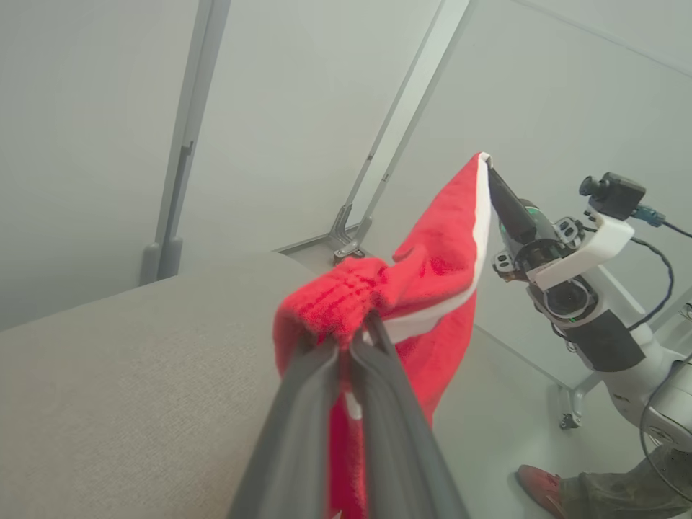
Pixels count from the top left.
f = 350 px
Out of the point at (x=537, y=410) and the point at (x=498, y=308), which is closer in?
A. the point at (x=498, y=308)
B. the point at (x=537, y=410)
Answer:
B
What's the range from the camera to the point at (x=39, y=107)?
A. 0.24 metres
B. 0.11 metres
C. 0.05 metres
D. 0.52 metres
Answer:
D
What is the depth value of the point at (x=377, y=86)?
A. 1.28 metres
B. 0.78 metres
Answer:
A
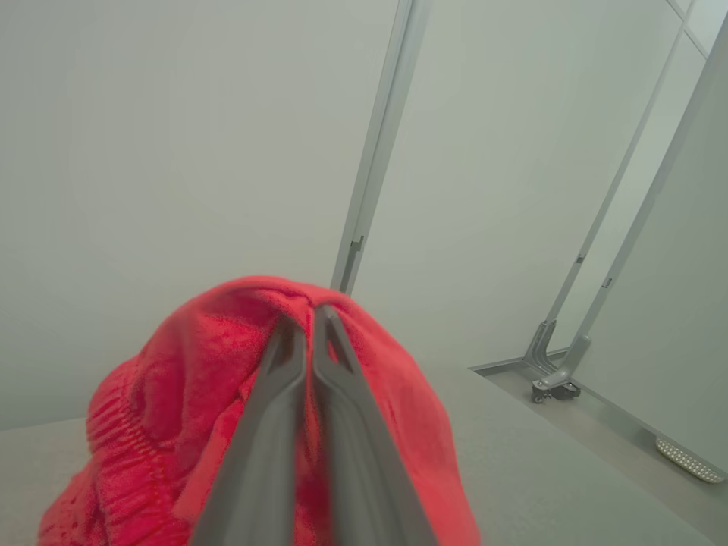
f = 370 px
Out of the point at (x=246, y=258) and the point at (x=536, y=447), which is closer in?
A. the point at (x=536, y=447)
B. the point at (x=246, y=258)
Answer:
A
What's the range from the camera to the point at (x=159, y=276)?
A. 0.56 metres
B. 0.38 metres
C. 0.26 metres
Answer:
A
What is the depth value of the point at (x=650, y=367)?
A. 0.74 metres
B. 1.16 metres
Answer:
B
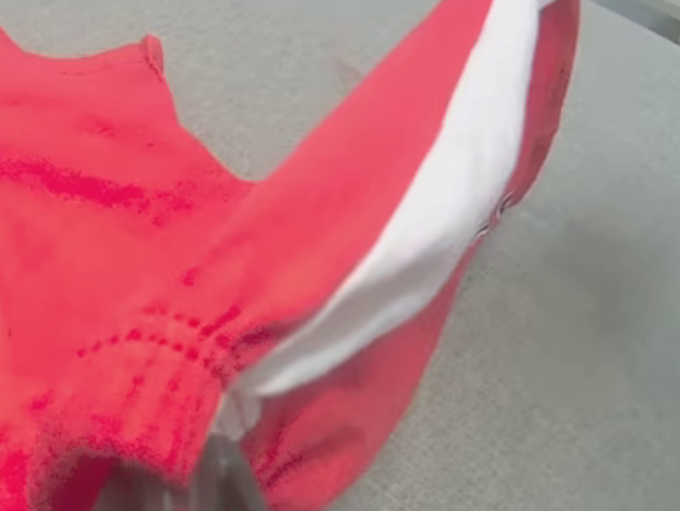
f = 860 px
Out of the point at (x=666, y=326) and the point at (x=135, y=254), which is closer in?
A. the point at (x=135, y=254)
B. the point at (x=666, y=326)
Answer:
A
What's the range from the camera to the point at (x=548, y=315)?
A. 0.34 metres
B. 0.16 metres
C. 0.08 metres
Answer:
A
What is the depth value of the point at (x=49, y=86)?
A. 0.69 metres
B. 1.45 metres
C. 0.16 metres
D. 0.33 metres
Answer:
D
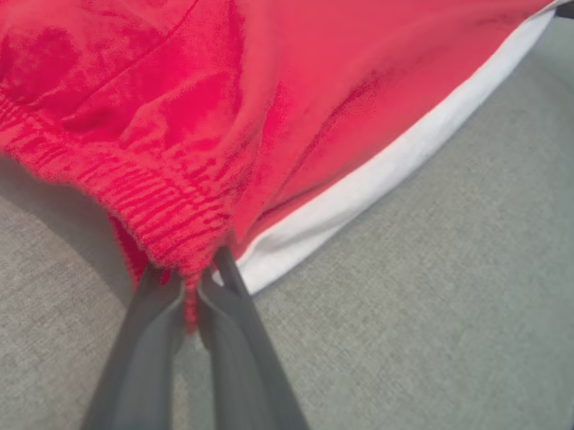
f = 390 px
Out of the point at (x=243, y=22) and the point at (x=227, y=327), which is closer in?
A. the point at (x=243, y=22)
B. the point at (x=227, y=327)
Answer:
B
What's the range from the camera to the point at (x=462, y=338)?
A. 0.09 metres
B. 0.05 metres
C. 0.16 metres
Answer:
C
What is the depth value of the point at (x=545, y=281)?
A. 0.20 metres
B. 0.43 metres
C. 0.93 metres
D. 2.04 metres
Answer:
A
